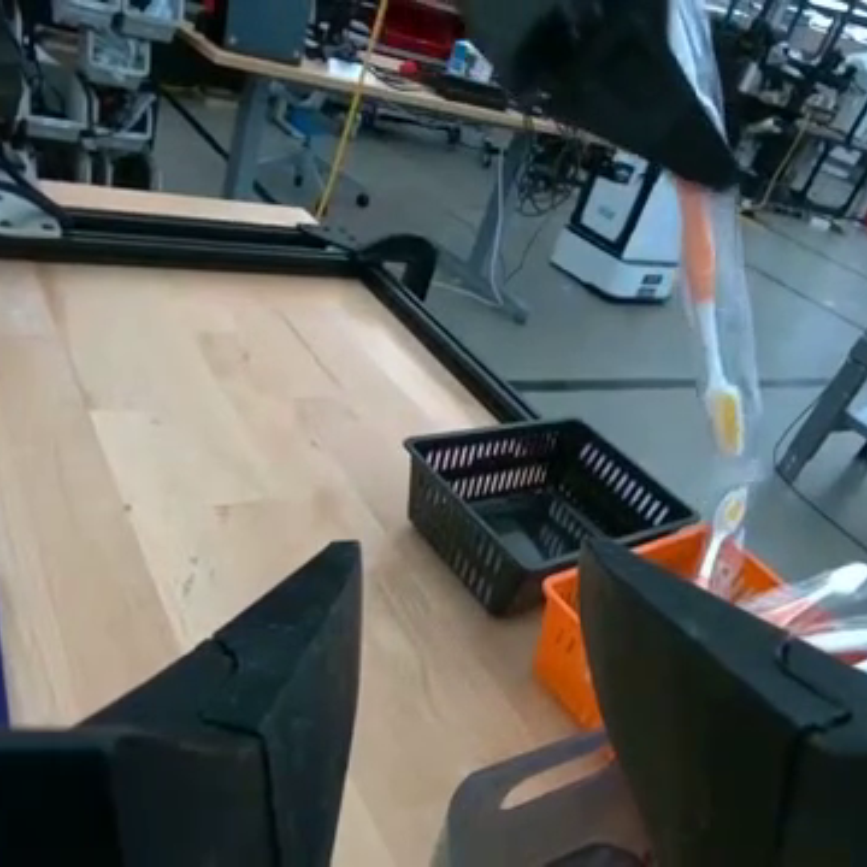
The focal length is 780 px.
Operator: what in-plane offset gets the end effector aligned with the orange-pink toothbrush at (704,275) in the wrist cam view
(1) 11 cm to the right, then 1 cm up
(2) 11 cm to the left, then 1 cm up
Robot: 1
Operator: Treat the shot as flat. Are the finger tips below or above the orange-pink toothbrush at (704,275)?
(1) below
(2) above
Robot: 1
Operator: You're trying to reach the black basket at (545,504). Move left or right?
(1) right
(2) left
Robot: 1
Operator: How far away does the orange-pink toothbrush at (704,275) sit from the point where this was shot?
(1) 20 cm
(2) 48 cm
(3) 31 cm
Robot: 3
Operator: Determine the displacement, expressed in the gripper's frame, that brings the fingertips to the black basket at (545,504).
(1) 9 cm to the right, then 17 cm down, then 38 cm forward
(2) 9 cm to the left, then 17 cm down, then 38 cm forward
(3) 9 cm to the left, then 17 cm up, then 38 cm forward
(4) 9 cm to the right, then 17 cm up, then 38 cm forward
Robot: 1
